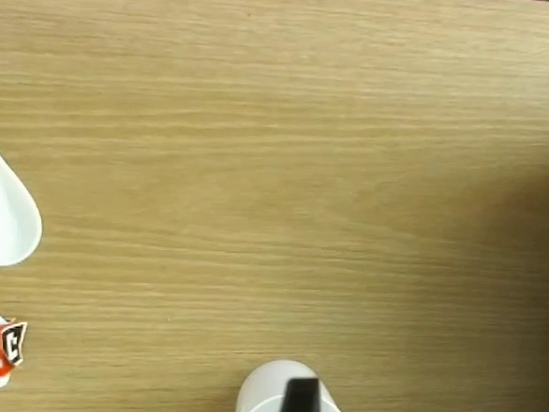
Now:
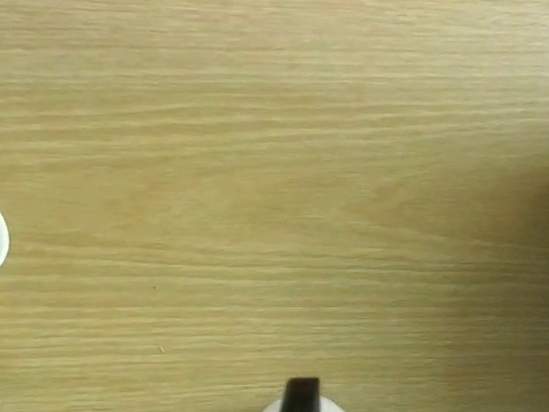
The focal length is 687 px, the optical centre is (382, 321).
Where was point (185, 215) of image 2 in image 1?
[191, 207]
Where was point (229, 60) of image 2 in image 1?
[235, 71]
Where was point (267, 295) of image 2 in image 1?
[259, 278]
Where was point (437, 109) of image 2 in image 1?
[416, 123]
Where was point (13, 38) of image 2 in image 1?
[44, 44]
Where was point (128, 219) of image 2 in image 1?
[142, 208]
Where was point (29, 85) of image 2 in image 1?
[57, 87]
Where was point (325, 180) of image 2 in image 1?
[314, 181]
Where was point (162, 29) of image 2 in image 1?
[176, 41]
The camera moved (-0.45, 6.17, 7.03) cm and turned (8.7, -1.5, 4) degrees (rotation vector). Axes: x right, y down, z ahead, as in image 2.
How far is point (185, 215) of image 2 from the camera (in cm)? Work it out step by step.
Match in image 1: (191, 207)
Lens distortion: small
Corrected for the turn = (191, 207) rotated by (-8.7, 1.5, -4) degrees = (209, 325)
Disparity in y = 325 - 215 = 110 px
Pixels from centre = 325 - 321 = 4 px
Depth = (focal length * move down - pixels from centre * move ahead) / disparity = (687 * 6.17 - 4 * 7.03) / 110 = (4238.79 - 28.12) / 110 = 4210.67 / 110 = 38.3 cm
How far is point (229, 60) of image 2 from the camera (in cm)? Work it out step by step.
Match in image 1: (235, 71)
Lens distortion: small
Corrected for the turn = (235, 71) rotated by (-8.7, 1.5, -4) degrees = (247, 194)
Disparity in y = 194 - 60 = 134 px
Pixels from centre = 194 - 321 = -127 px
Depth = (focal length * move down - pixels from centre * move ahead) / disparity = (687 * 6.17 - (-127) * 7.03) / 134 = (4238.79 - (-892.81)) / 134 = 5131.6 / 134 = 38.3 cm
